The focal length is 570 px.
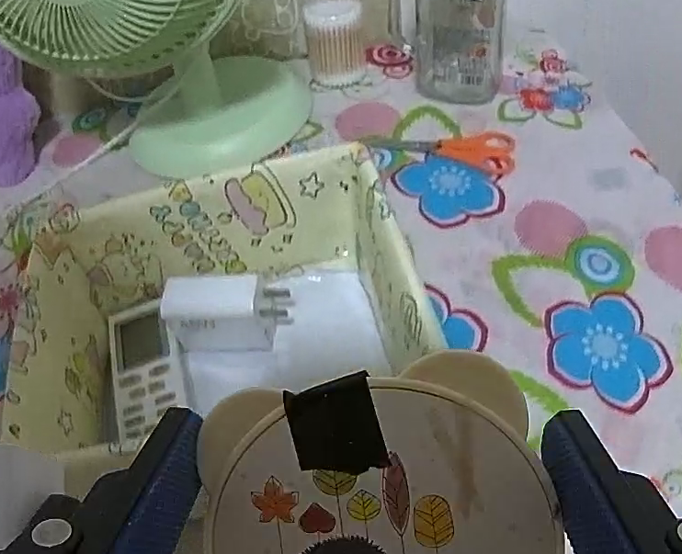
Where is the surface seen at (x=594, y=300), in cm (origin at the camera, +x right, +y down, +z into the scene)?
(16.2, 1.6, 33.7)

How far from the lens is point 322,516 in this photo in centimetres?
10.5

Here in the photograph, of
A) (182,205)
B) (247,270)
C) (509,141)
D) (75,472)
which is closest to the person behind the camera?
(75,472)

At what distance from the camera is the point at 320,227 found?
335 mm

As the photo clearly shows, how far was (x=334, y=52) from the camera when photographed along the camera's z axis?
495 millimetres

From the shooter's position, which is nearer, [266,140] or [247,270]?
[247,270]

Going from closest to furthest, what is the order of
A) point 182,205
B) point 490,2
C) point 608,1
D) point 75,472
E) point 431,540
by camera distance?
1. point 431,540
2. point 75,472
3. point 182,205
4. point 490,2
5. point 608,1

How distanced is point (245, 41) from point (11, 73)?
24.5cm

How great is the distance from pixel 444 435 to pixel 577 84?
1.599ft

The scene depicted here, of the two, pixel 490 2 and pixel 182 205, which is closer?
pixel 182 205

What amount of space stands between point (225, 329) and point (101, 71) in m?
0.217

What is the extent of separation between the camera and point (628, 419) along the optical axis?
0.284 metres

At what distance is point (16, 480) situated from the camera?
0.115 meters

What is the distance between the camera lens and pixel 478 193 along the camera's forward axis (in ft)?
1.338

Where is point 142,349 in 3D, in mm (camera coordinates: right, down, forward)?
(-118, 43, 321)

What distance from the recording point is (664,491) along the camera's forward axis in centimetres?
25.3

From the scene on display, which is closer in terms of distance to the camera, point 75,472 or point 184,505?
point 184,505

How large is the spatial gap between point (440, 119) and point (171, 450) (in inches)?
16.70

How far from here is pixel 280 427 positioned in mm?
111

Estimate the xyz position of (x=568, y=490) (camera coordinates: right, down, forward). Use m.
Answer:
(0.042, 0.041, 0.096)

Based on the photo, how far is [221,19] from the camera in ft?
1.130

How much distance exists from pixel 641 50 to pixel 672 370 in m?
0.512

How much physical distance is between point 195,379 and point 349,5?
0.357m
